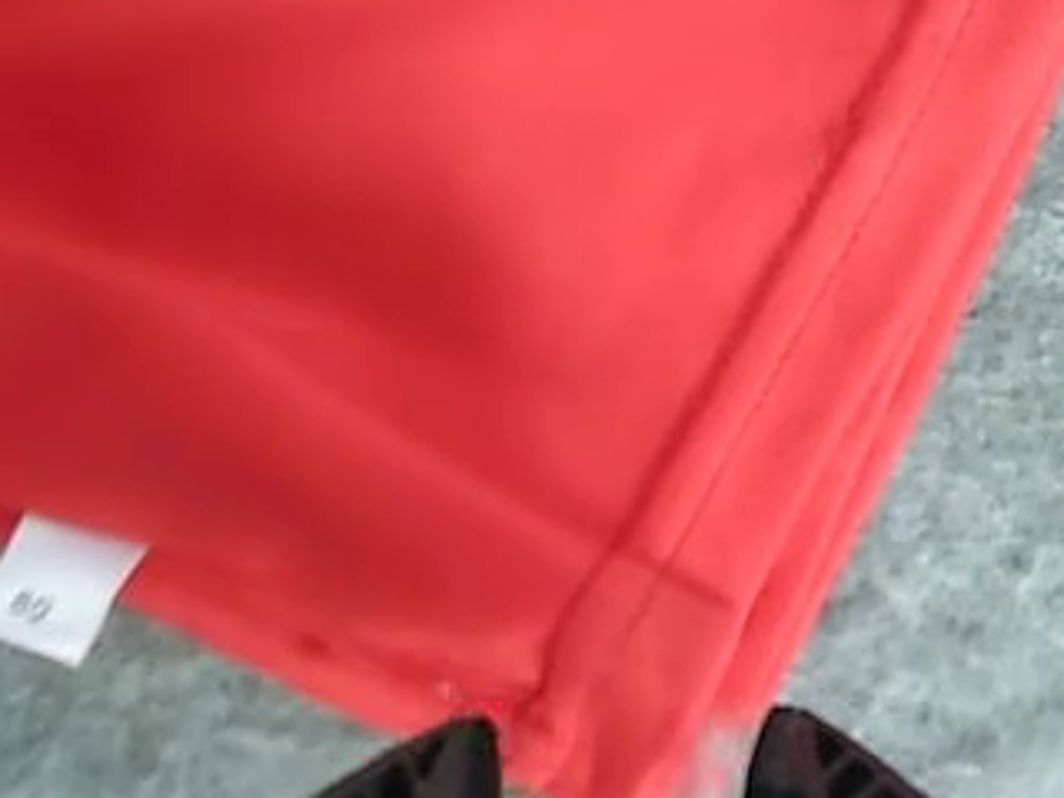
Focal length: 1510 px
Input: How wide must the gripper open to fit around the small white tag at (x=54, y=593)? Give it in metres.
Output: 0.015 metres
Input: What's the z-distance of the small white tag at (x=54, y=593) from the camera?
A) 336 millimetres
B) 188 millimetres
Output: B
